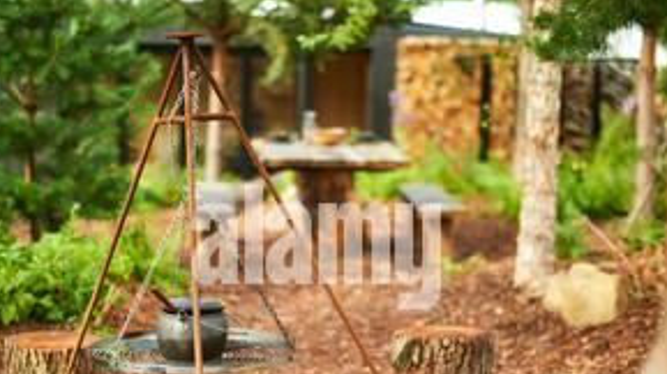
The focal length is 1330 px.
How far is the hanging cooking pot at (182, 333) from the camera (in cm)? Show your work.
Endpoints: (155, 329), (229, 329)
Actual size ≈ 33.8 cm
Apparent size = 229 - 155 = 74 px
Distance from the camera = focal length × actual size / apparent size = 1330 × 33.8 / 74 = 607.5 cm
